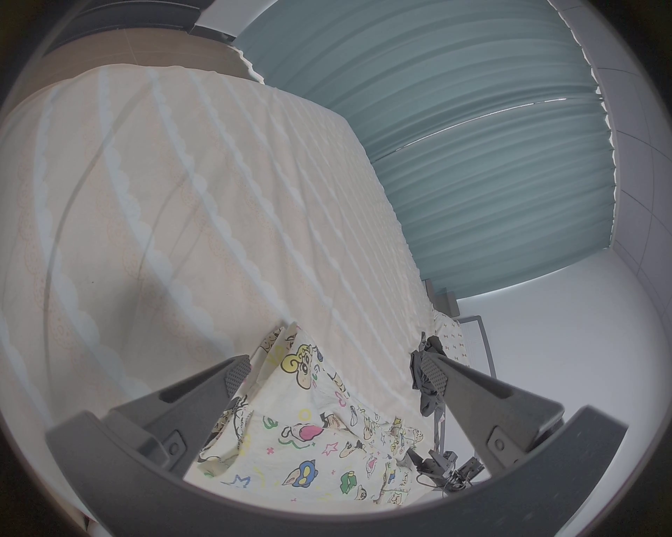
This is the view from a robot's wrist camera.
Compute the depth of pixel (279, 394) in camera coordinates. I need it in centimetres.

12.8 cm

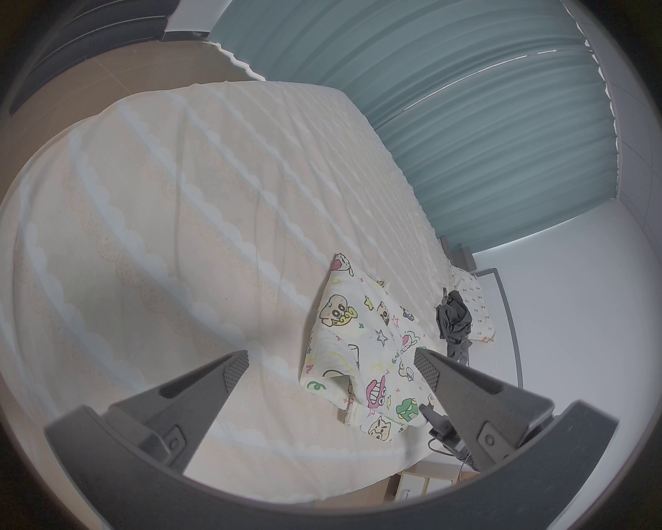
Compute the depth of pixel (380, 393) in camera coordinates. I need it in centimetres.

20.2 cm

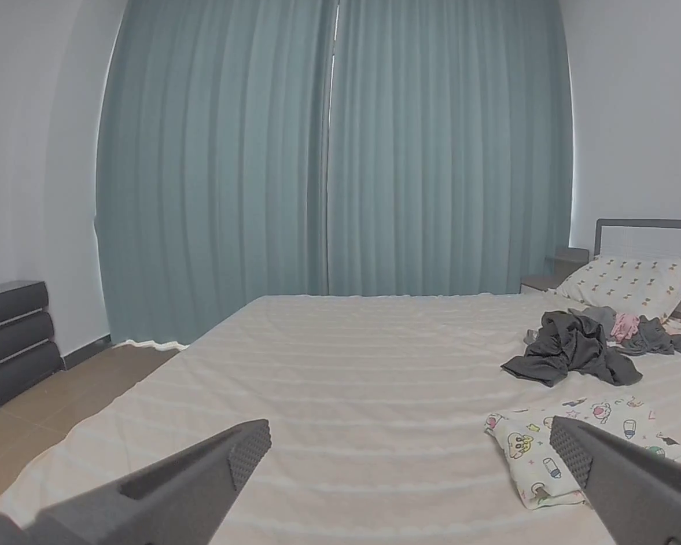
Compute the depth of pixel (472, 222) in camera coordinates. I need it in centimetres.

172.6 cm

